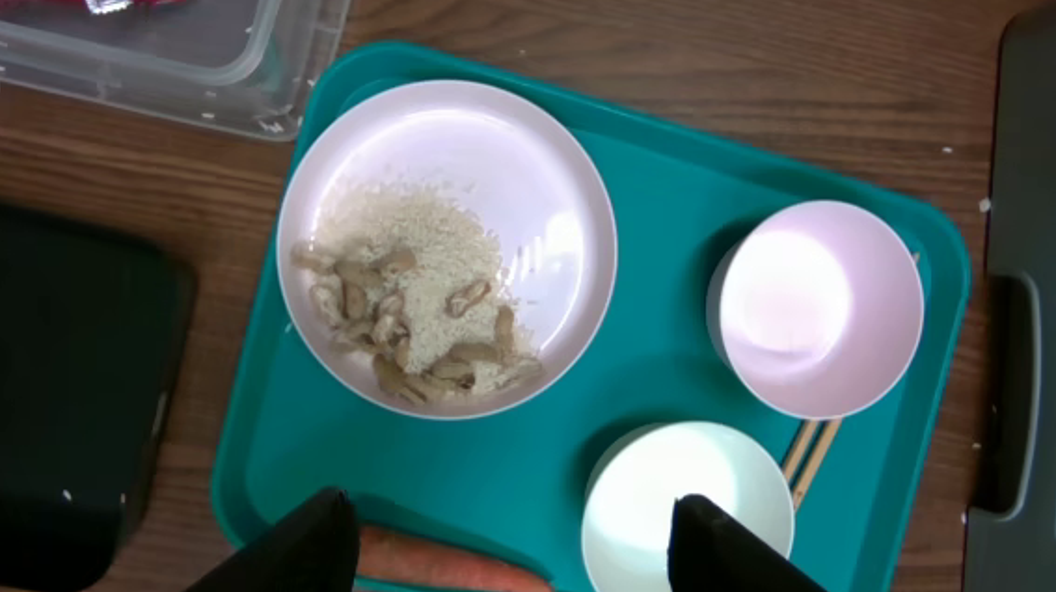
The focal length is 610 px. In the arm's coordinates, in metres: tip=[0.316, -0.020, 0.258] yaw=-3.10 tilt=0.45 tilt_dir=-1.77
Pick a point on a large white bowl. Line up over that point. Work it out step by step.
Large white bowl: pixel (446, 133)
Going straight down, the gripper lands at: (463, 358)
Gap right in the picture ~ -0.011 m
Gap up in the picture ~ 0.126 m
Picture right, in the arm's axes = (cos(yaw), sin(yaw)) = (cos(-3.10), sin(-3.10)) = (-0.999, -0.042)
Picture up, in the arm's axes = (-sin(yaw), cos(yaw)) = (0.042, -0.999)
Move = gap right * picture right + gap up * picture up = -0.011 * (-0.999, -0.042) + 0.126 * (0.042, -0.999) = (0.016, -0.125) m
Goal = tip + move = (0.316, -0.020) + (0.016, -0.125) = (0.332, -0.145) m
Distance to move = sqrt(0.016**2 + (-0.125)**2) = 0.126 m
Lined up before the move (within 0.02 m)? 0.126 >= 0.02, so no
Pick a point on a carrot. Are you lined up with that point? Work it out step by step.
Carrot: pixel (412, 561)
Going straight down, the gripper lands at: (463, 358)
Gap right in the picture ~ -0.027 m
Gap up in the picture ~ -0.112 m
Picture right, in the arm's axes = (cos(yaw), sin(yaw)) = (cos(-3.10), sin(-3.10)) = (-0.999, -0.042)
Picture up, in the arm's axes = (-sin(yaw), cos(yaw)) = (0.042, -0.999)
Move = gap right * picture right + gap up * picture up = -0.027 * (-0.999, -0.042) + (-0.112) * (0.042, -0.999) = (0.022, 0.113) m
Goal = tip + move = (0.316, -0.020) + (0.022, 0.113) = (0.338, 0.093) m
Distance to move = sqrt(0.022**2 + 0.113**2) = 0.115 m
Lined up (within 0.02 m)? 0.115 >= 0.02, so no
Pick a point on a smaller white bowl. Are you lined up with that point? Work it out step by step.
Smaller white bowl: pixel (669, 462)
Going straight down, the gripper lands at: (463, 358)
Gap right in the picture ~ 0.123 m
Gap up in the picture ~ -0.064 m
Picture right, in the arm's axes = (cos(yaw), sin(yaw)) = (cos(-3.10), sin(-3.10)) = (-0.999, -0.042)
Picture up, in the arm's axes = (-sin(yaw), cos(yaw)) = (0.042, -0.999)
Move = gap right * picture right + gap up * picture up = 0.123 * (-0.999, -0.042) + (-0.064) * (0.042, -0.999) = (-0.126, 0.059) m
Goal = tip + move = (0.316, -0.020) + (-0.126, 0.059) = (0.190, 0.039) m
Distance to move = sqrt((-0.126)**2 + 0.059**2) = 0.139 m
Lined up (within 0.02 m)? 0.139 >= 0.02, so no
